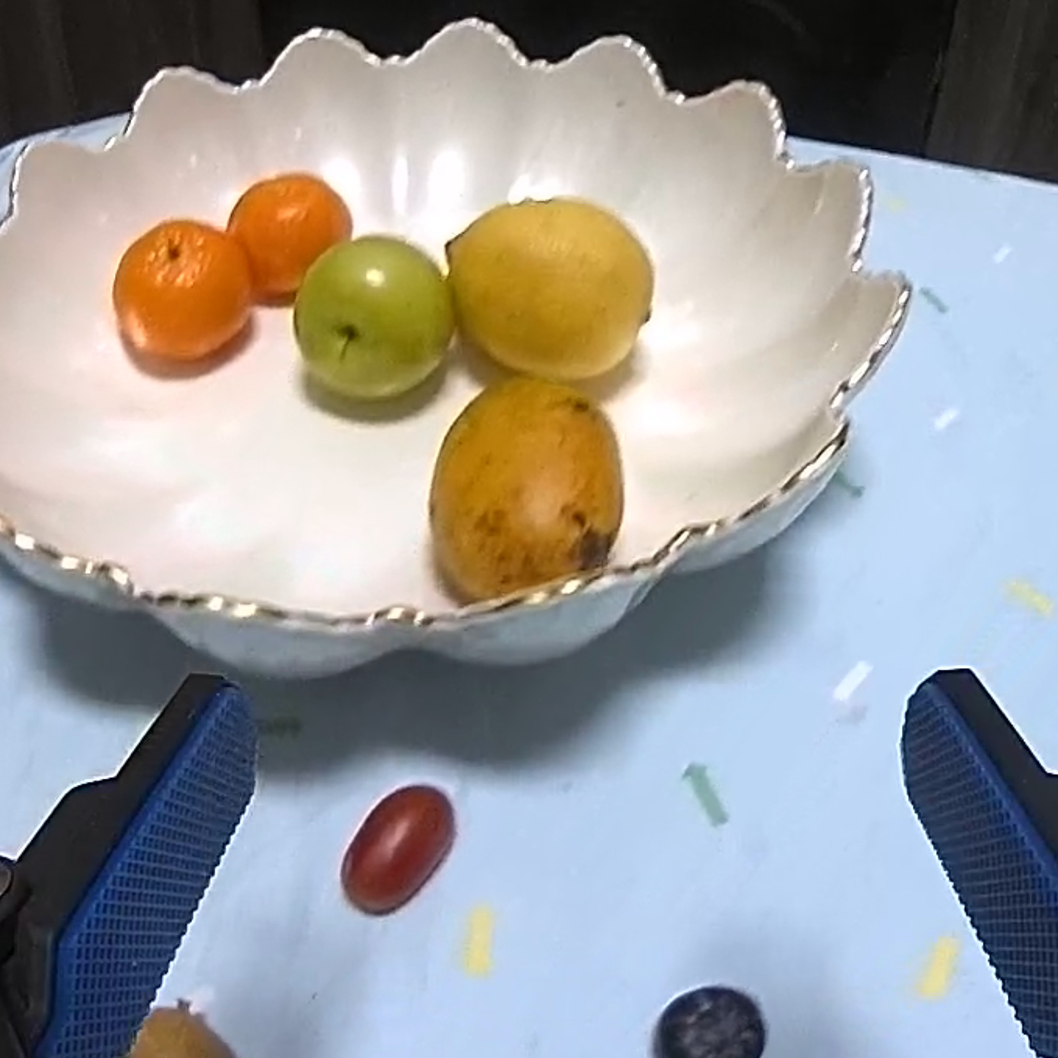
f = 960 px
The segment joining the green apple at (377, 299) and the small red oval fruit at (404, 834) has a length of 15 centimetres.
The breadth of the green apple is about 5 centimetres.
